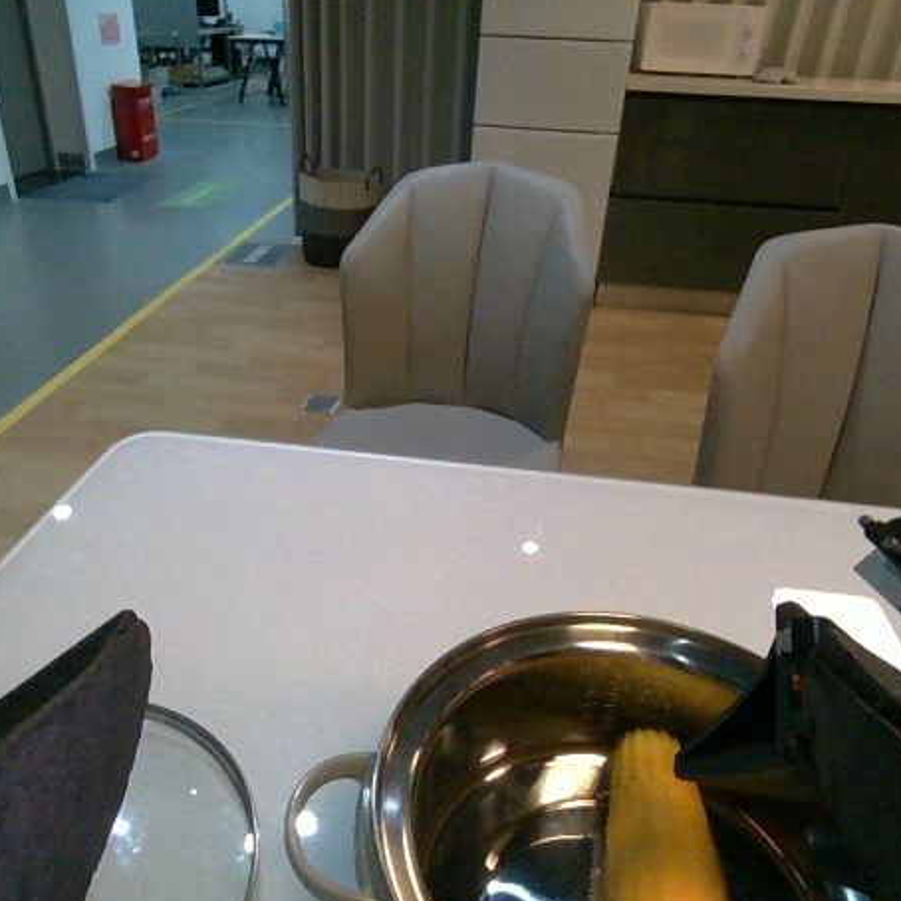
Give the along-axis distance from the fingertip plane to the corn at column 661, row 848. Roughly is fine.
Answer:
About 15 cm
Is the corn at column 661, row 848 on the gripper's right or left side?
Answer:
Right
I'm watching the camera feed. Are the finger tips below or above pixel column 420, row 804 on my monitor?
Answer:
Above
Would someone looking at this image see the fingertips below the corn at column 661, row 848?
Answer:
No
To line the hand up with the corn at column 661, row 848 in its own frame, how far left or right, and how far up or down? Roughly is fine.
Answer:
Right by 11 cm / down by 26 cm
